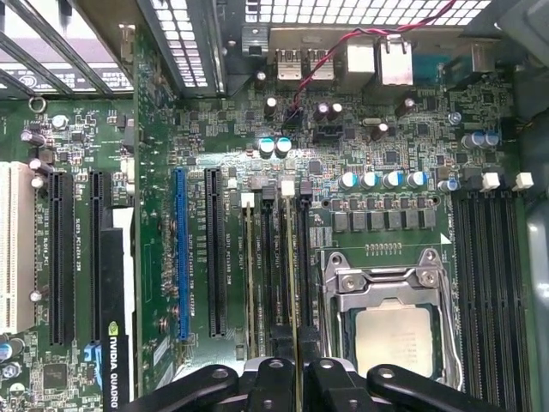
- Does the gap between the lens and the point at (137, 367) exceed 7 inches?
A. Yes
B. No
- B. No
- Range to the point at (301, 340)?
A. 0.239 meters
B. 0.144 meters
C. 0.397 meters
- B. 0.144 meters
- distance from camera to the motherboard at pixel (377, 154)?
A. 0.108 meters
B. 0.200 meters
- B. 0.200 meters
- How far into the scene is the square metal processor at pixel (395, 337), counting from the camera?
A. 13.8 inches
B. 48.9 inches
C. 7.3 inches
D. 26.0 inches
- C. 7.3 inches
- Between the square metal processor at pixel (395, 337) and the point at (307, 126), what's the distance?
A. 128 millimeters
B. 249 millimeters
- A. 128 millimeters
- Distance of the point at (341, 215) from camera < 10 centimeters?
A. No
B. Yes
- A. No
